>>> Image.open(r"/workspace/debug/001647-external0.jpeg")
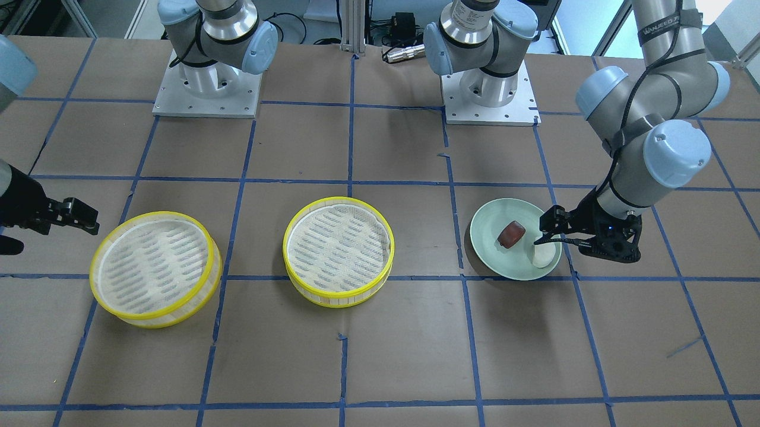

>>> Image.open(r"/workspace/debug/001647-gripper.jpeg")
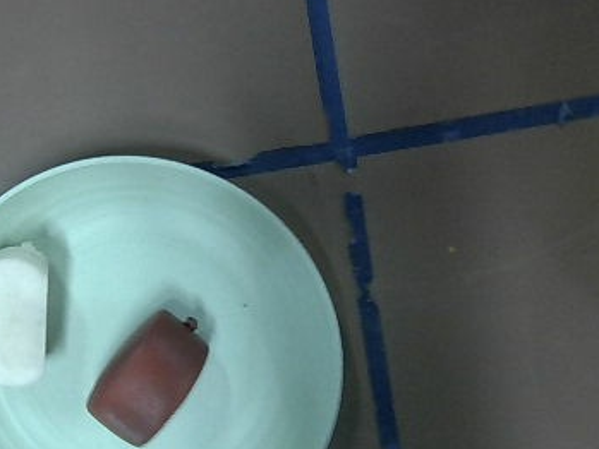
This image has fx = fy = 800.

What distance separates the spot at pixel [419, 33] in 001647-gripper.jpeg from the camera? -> Relative to the camera, the spot at pixel [419, 33] in 001647-gripper.jpeg sits at a depth of 36.4 centimeters.
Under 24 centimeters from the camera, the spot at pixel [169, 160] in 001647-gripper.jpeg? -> nope
